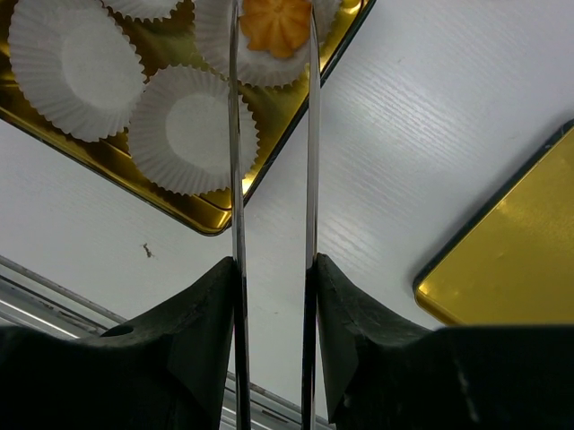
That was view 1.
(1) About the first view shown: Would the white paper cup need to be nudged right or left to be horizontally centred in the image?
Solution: right
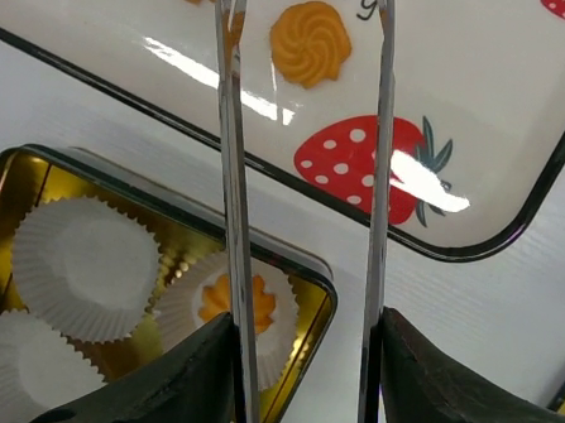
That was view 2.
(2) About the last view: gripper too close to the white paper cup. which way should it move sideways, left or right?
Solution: right
